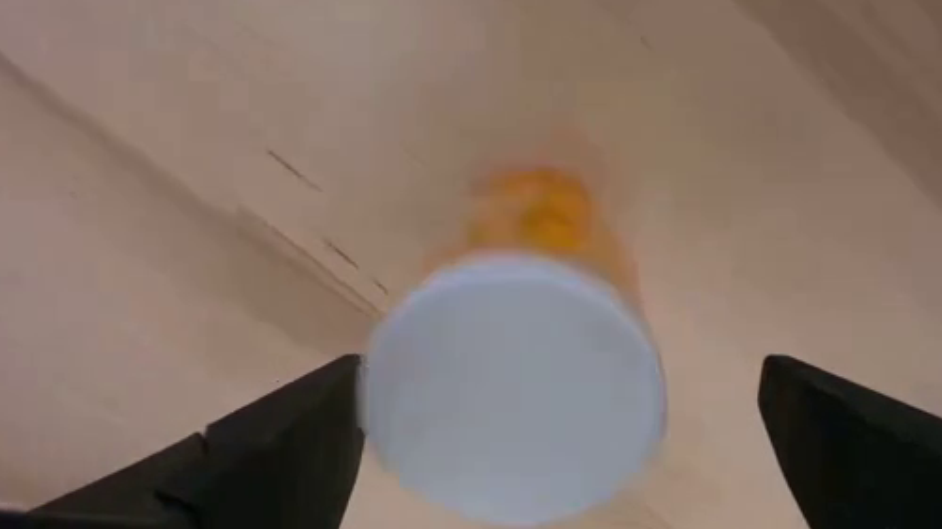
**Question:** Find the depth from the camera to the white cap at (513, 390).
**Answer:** 8.6 centimeters

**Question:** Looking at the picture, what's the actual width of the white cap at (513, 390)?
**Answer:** 4.3 centimeters

